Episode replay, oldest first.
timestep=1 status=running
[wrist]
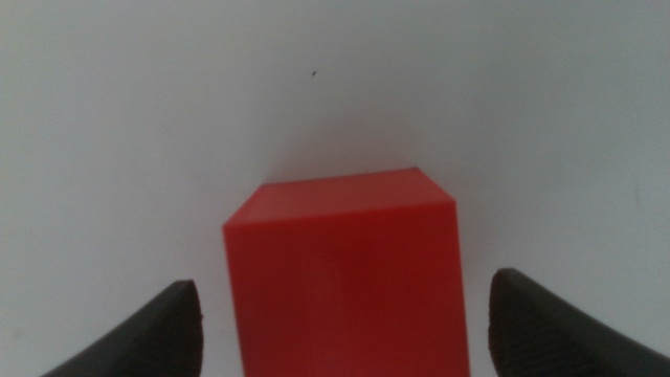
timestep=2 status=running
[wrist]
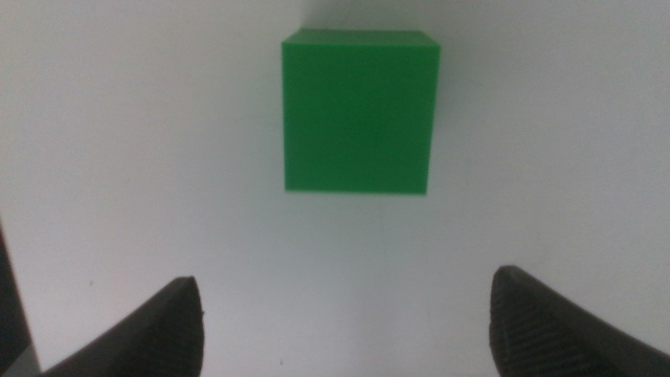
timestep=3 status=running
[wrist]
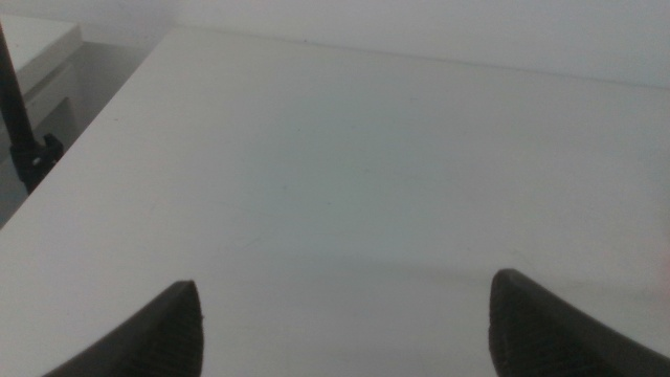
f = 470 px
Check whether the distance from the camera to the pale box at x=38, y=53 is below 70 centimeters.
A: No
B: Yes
B
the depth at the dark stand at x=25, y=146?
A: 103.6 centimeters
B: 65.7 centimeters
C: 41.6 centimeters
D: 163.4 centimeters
C
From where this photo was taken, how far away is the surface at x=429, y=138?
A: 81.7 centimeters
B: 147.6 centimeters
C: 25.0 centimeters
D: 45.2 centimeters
D
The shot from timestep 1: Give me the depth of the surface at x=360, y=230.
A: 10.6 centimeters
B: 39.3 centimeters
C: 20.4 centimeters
A
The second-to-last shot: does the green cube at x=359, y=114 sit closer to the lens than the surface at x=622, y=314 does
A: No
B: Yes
B
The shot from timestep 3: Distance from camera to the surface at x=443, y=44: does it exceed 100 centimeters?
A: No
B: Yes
A
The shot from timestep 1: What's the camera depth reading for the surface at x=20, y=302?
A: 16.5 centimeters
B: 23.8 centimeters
A
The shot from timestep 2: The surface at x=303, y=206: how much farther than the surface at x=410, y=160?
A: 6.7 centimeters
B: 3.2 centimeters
A
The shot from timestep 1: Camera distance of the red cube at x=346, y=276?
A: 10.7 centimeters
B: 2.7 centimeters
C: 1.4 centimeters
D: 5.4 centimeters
A
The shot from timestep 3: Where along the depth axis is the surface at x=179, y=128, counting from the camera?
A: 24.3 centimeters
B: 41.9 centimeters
B
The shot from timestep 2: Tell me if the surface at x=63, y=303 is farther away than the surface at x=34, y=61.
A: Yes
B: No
A
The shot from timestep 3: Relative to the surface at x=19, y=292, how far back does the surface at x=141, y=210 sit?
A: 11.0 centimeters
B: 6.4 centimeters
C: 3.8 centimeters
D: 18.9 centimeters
B
